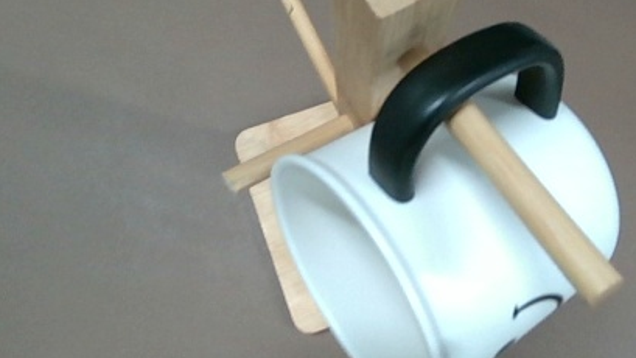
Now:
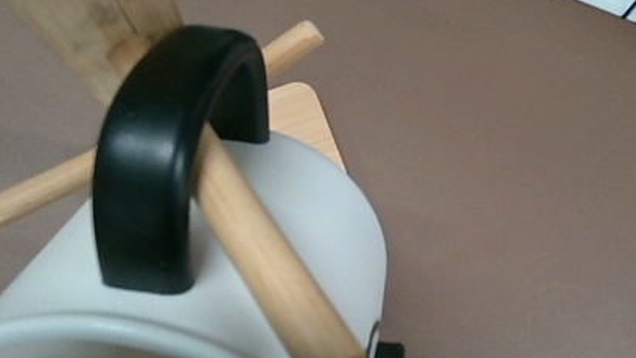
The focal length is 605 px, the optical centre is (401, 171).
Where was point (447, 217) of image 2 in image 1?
hidden
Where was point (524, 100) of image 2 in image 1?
[626, 88]
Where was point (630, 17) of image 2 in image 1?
out of view
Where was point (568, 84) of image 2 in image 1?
out of view
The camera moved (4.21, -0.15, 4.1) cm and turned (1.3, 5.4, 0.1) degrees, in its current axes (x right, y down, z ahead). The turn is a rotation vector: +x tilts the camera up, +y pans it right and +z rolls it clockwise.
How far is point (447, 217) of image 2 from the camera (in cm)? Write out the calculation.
Same point in image 1: hidden, so can't triangulate
Depth by eye ~ 44.7 cm
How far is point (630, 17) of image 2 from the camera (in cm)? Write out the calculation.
Same point in image 1: out of view, so can't triangulate
Depth by eye ~ 52.4 cm
